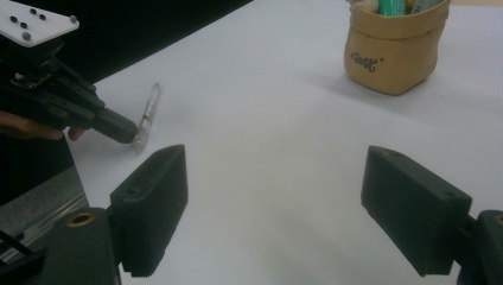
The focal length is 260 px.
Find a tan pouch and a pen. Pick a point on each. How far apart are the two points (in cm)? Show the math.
Tan pouch: at (392, 44), depth ≈ 21.8 cm
Pen: at (147, 119), depth ≈ 32.0 cm
Gap across the image ≈ 25.4 cm
Depth gap = 32.0 − 21.8 = 10.2 cm
Total distance = √(gap across the image² + depth gap²) = √(25.4² + 10.2²) = 27.4 cm
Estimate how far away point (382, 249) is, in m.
0.159
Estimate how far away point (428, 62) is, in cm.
23.3
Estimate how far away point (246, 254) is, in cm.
17.7
